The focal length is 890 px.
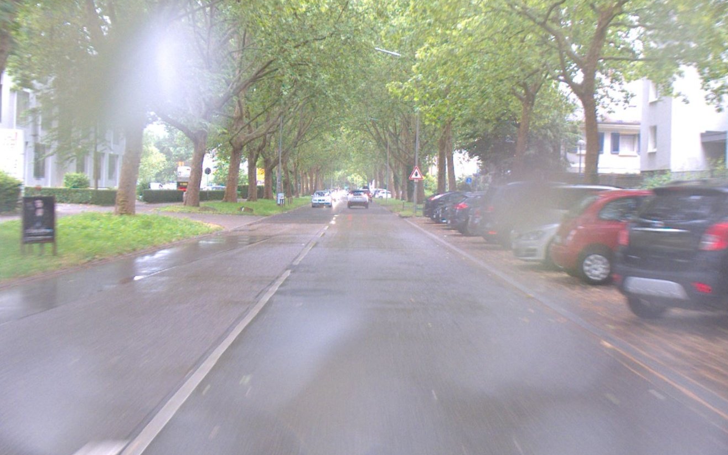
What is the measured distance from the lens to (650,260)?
9.95 meters

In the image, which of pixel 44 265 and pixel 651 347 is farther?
pixel 44 265

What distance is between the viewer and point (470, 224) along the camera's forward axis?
27545 mm

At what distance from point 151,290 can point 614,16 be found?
20.4m

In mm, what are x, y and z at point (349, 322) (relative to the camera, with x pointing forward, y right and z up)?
(10923, -173, -1103)

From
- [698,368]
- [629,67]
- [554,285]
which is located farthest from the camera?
[629,67]

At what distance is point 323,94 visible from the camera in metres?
48.7

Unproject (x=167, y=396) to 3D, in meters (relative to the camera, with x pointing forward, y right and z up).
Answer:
(6.99, -1.51, -1.24)

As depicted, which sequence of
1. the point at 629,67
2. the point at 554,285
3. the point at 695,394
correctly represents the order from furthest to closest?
the point at 629,67 → the point at 554,285 → the point at 695,394

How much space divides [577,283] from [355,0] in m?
30.0

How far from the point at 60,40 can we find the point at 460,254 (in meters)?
22.5

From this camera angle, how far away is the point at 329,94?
161 feet

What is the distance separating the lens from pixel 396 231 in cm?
5149

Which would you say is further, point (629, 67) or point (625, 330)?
point (629, 67)

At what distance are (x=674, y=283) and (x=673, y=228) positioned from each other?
578 millimetres

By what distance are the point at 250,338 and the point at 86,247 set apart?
42.6 ft

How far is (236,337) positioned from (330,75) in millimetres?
39108

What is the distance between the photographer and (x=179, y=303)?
1284cm

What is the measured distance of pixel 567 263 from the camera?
49.4ft

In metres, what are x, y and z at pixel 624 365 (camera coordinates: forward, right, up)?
(8.14, 2.37, -1.20)

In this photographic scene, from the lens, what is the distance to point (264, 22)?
124 ft

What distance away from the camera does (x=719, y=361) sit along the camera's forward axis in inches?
324

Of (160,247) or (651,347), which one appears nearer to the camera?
(651,347)
